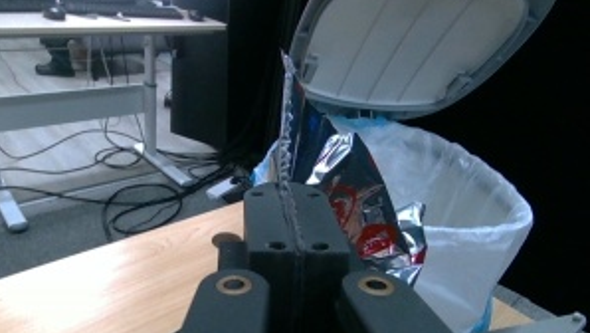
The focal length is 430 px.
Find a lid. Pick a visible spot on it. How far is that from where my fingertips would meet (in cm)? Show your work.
Where the fingertips would meet: at (272, 207), depth ≈ 10.8 cm
Lid: at (396, 48), depth ≈ 37.8 cm
Forward = object depth - fingertip depth = 37.8 - 10.8 = 27.0 cm
Right of the fingertips ≈ 12.2 cm
Down from the fingertips ≈ -15.2 cm
Straight-line distance = √(forward² + right² + down²) = √(27.0² + 12.2² + (-15.2)²) = 33.3 cm
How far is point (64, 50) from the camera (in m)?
3.117
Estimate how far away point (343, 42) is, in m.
0.367
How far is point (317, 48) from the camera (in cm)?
37.1
